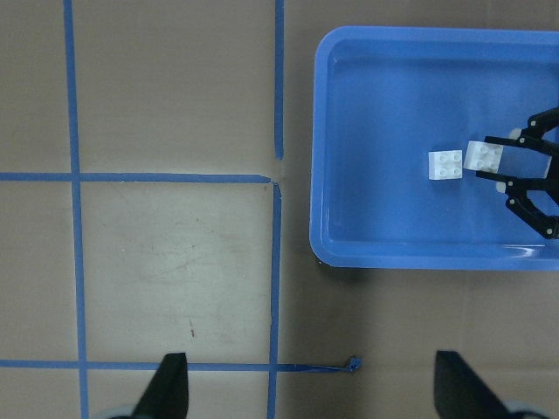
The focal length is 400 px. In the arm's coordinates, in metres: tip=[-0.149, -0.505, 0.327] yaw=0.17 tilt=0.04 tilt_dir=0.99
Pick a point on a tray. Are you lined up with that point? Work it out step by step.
Tray: at (403, 93)
Going straight down, the gripper lands at: (287, 235)
Offset right in the picture ≈ 0.140 m
Offset up in the picture ≈ 0.165 m
Picture right, in the arm's axes = (cos(yaw), sin(yaw)) = (cos(0.17), sin(0.17)) = (0.986, 0.169)
Picture up, in the arm's axes = (-sin(yaw), cos(yaw)) = (-0.169, 0.986)
Move = offset right · picture right + offset up · picture up = 0.140 · (0.986, 0.169) + 0.165 · (-0.169, 0.986) = (0.110, 0.186) m
Target = tip + move = (-0.149, -0.505) + (0.110, 0.186) = (-0.039, -0.319) m
Distance to move = √(0.110² + 0.186²) = 0.216 m
Lined up (within 0.02 m)? 0.216 ≥ 0.02, so no
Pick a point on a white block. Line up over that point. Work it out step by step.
White block: at (445, 163)
Going straight down, the gripper lands at: (287, 235)
Offset right in the picture ≈ 0.185 m
Offset up in the picture ≈ 0.082 m
Picture right, in the arm's axes = (cos(yaw), sin(yaw)) = (cos(0.17), sin(0.17)) = (0.986, 0.169)
Picture up, in the arm's axes = (-sin(yaw), cos(yaw)) = (-0.169, 0.986)
Move = offset right · picture right + offset up · picture up = 0.185 · (0.986, 0.169) + 0.082 · (-0.169, 0.986) = (0.169, 0.112) m
Target = tip + move = (-0.149, -0.505) + (0.169, 0.112) = (0.020, -0.393) m
Distance to move = √(0.169² + 0.112²) = 0.203 m
Lined up to begin with (within 0.02 m)? 0.203 ≥ 0.02, so no
